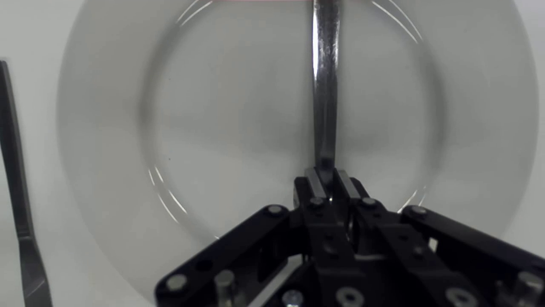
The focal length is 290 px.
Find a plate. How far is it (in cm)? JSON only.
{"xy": [106, 106], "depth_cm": 17.7}
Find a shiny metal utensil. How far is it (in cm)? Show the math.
Pixel: (326, 85)
Edges: (313, 85), (337, 85)
Apparent size = 337 - 313 = 24 px
Physical size ≈ 1.4 cm
Distance from the camera = focal length × physical size / apparent size = 290 × 1.4 / 24 = 16.9 cm
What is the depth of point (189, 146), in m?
0.179
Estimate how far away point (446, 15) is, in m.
0.157
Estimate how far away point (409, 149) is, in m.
0.169
